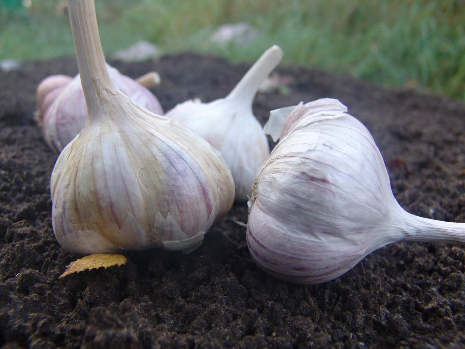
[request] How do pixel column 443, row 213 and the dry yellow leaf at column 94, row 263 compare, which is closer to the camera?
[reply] The dry yellow leaf at column 94, row 263 is closest.
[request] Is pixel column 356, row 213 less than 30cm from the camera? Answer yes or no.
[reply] Yes
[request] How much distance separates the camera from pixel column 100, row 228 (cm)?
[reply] It's roughly 12cm from the lens.
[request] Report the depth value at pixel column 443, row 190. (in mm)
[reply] Approximately 186mm.
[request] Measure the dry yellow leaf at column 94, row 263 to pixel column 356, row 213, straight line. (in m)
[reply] My estimate is 0.08m.
